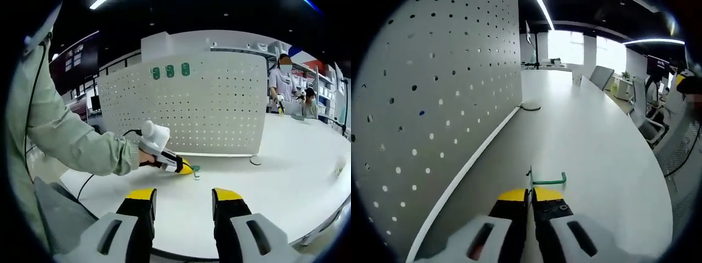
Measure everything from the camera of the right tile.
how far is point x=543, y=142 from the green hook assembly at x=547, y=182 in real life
About 8 centimetres
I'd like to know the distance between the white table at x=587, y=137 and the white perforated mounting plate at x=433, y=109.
About 24 centimetres
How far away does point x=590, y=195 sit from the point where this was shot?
About 11 centimetres
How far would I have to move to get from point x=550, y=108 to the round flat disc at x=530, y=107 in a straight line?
About 6 centimetres
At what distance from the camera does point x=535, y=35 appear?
About 144 centimetres
